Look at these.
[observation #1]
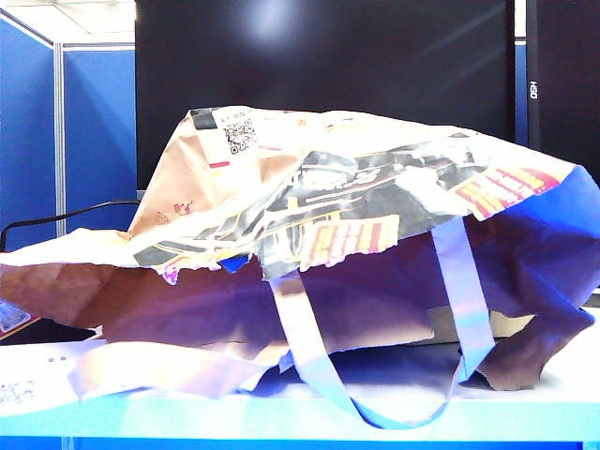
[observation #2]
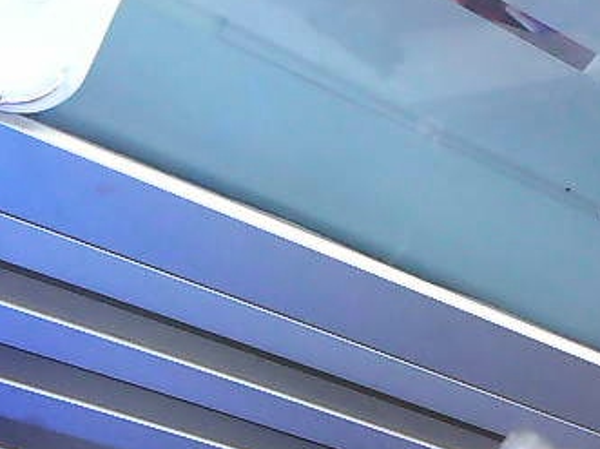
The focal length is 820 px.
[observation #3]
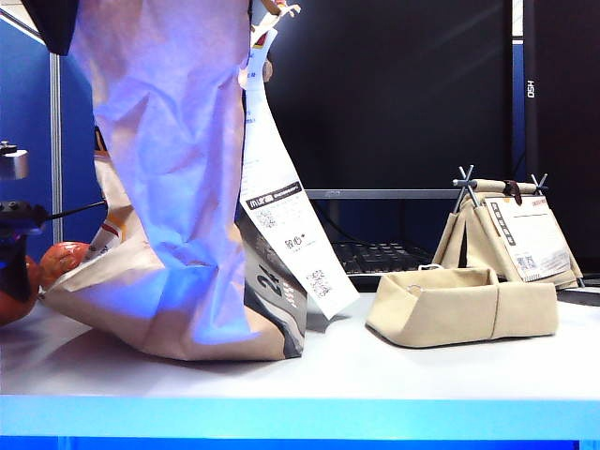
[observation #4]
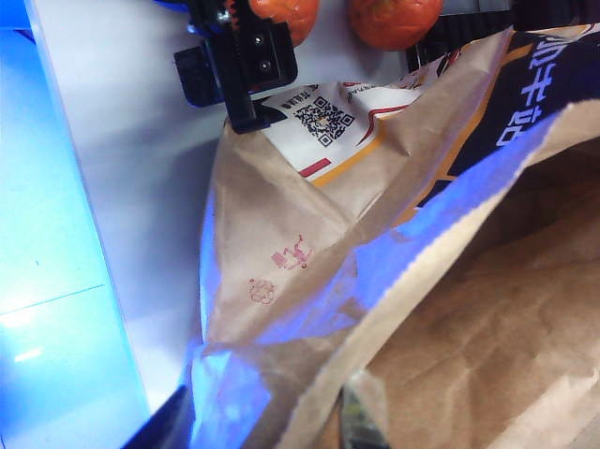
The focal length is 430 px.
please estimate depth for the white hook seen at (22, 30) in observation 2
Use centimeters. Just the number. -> 30.4
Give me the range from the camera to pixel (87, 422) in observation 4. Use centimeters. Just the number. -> 94.2
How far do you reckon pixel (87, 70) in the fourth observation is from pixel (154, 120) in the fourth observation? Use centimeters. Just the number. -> 4.8
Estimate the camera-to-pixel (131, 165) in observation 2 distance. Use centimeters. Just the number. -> 34.4
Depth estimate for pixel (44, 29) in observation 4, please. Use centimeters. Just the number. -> 24.8
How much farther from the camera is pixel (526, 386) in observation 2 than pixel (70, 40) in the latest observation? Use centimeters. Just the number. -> 19.0
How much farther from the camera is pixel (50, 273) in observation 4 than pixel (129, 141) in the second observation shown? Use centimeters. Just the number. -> 52.9
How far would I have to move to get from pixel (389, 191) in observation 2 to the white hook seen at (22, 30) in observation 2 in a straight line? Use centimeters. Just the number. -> 17.7
